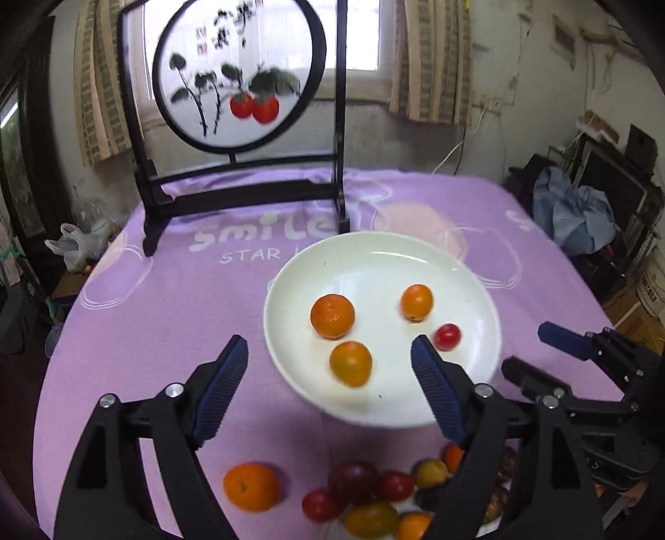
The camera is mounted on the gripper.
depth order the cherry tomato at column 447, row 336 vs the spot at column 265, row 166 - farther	spot at column 265, row 166
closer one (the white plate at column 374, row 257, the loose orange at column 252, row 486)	loose orange
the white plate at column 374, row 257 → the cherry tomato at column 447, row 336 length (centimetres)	14.8
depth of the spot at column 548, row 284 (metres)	0.308
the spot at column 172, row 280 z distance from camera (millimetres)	318
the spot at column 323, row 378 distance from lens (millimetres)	225
